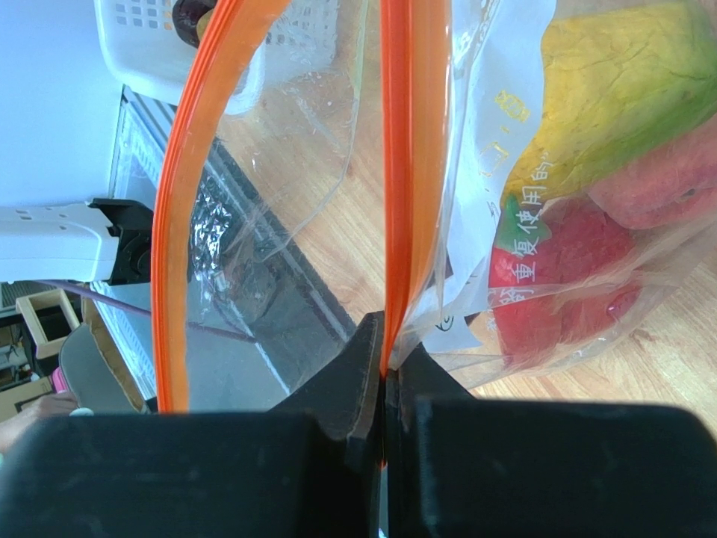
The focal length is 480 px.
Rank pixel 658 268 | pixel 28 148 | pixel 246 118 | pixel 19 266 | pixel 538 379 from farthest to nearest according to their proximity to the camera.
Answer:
pixel 28 148, pixel 246 118, pixel 19 266, pixel 538 379, pixel 658 268

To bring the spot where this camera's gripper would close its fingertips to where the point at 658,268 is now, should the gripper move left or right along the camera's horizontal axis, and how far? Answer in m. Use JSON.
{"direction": "right", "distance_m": 0.157}

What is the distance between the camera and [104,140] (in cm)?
74.5

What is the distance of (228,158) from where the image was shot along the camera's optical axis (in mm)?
558

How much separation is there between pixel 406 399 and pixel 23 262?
0.433 m

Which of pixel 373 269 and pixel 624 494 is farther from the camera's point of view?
pixel 373 269

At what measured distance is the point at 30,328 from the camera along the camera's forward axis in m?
3.674

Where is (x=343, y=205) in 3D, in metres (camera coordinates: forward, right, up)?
(0.442, -0.013, 0.058)

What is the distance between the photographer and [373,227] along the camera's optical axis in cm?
42.3

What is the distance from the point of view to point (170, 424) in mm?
35

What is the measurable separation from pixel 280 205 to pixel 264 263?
0.257 feet

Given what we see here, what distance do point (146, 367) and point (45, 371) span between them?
3545 millimetres

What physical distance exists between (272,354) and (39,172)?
0.456 metres

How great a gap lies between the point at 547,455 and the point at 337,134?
41.7 cm

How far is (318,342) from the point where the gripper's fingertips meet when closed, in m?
0.376

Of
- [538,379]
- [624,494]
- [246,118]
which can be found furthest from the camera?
[246,118]

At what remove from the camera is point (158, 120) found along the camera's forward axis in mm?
657

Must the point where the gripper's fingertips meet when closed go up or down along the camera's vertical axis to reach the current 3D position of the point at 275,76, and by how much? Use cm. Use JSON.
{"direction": "up", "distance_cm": 15.5}

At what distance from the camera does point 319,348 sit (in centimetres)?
51.9

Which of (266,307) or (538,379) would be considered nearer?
(538,379)

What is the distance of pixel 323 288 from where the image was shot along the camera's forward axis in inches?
19.38

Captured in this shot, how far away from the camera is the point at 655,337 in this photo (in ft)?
0.910

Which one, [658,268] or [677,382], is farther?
[677,382]

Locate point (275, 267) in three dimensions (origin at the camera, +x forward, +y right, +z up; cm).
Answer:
(54.2, -9.1, 0.1)

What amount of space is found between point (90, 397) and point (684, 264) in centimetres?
151.3

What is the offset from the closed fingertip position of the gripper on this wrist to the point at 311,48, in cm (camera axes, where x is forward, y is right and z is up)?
(22.2, -4.4, 18.6)

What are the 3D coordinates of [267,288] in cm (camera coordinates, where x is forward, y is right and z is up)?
(55.8, -10.3, -2.2)
